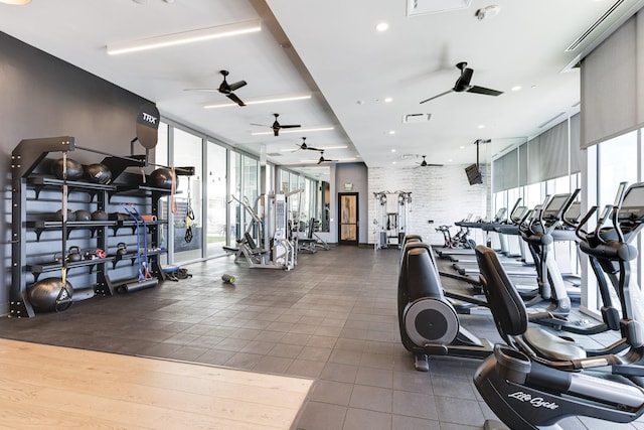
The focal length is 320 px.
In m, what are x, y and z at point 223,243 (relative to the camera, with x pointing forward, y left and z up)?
(9.98, 3.09, -0.89)

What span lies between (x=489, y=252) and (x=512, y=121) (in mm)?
6449

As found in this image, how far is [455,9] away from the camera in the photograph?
3.11 meters

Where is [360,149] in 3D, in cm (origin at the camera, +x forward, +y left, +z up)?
(964, -118, 199)

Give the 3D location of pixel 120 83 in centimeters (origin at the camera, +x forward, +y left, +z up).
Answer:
(554, 353, 231)

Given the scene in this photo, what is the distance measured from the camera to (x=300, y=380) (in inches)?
97.0

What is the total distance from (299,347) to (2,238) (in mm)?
4057

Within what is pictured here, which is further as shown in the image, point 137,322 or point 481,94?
point 481,94

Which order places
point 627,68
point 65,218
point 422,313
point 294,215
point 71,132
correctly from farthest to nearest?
point 294,215, point 71,132, point 65,218, point 627,68, point 422,313

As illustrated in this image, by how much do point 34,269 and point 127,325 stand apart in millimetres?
1591

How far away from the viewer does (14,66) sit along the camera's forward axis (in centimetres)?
412

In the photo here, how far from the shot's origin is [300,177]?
53.9 ft

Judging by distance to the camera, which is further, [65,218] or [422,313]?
[65,218]

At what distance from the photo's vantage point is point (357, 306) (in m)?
4.45

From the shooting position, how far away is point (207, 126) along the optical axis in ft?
26.8

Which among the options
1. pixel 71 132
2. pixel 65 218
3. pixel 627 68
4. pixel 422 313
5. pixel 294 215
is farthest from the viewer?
pixel 294 215

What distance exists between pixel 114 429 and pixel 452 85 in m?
5.61

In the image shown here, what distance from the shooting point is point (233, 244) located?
10.4 metres

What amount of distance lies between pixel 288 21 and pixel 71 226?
4.05 metres

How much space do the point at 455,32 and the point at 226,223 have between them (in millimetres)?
8156

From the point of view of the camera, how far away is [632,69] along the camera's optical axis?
3.24 meters

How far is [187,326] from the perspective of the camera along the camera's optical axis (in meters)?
3.63

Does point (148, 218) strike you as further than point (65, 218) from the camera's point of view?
Yes
